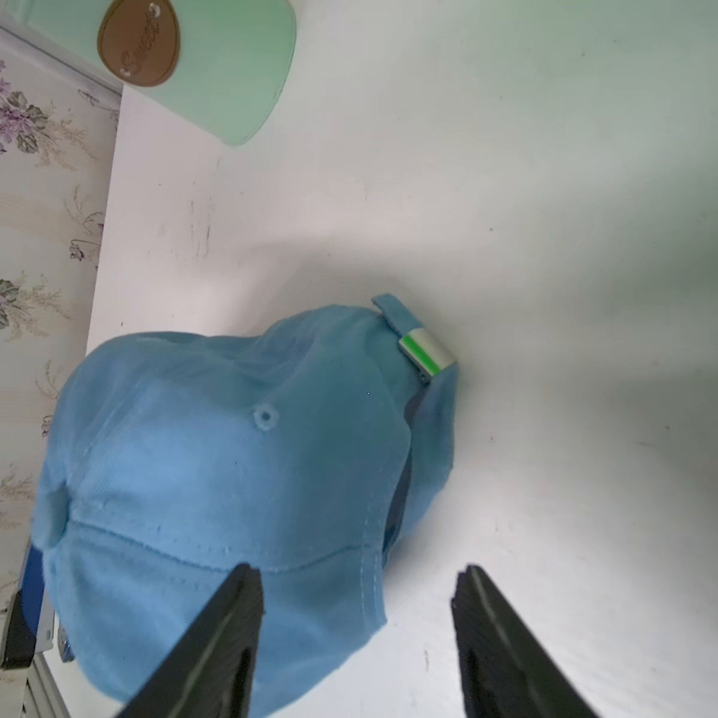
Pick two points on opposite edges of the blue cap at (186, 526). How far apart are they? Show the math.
True span ≈ 13.8 cm
Endpoints: (41, 549), (441, 486)
Span in pixels = √((441 − 41)² + (549 − 486)²) = 405 px
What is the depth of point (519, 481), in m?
0.147
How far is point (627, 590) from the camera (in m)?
0.123
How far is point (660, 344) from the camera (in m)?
0.124
